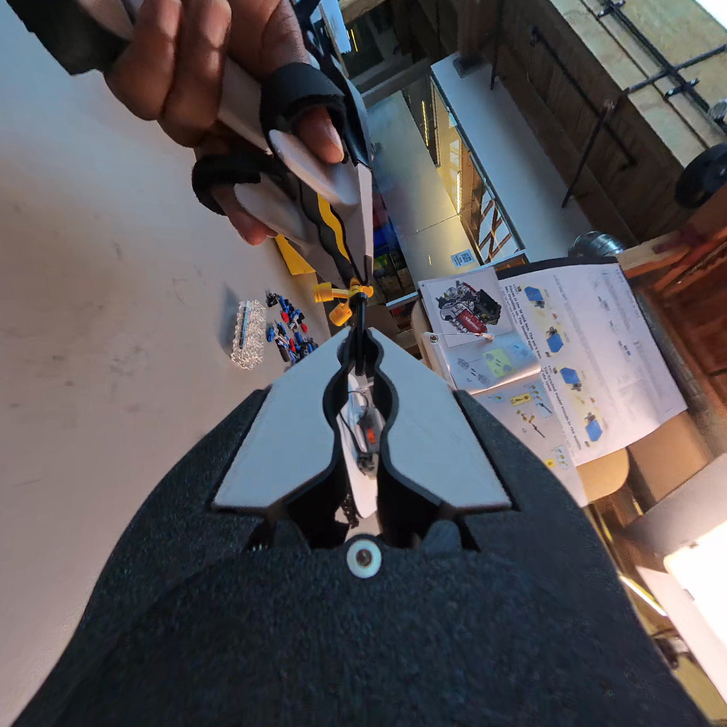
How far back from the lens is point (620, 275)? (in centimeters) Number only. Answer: 55.7
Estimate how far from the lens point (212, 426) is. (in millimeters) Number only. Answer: 205
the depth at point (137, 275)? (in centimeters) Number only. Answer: 18.9
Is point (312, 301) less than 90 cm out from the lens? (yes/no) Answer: Yes
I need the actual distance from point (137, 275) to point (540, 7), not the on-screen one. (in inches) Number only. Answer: 219.6
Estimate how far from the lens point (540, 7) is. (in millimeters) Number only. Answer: 3457
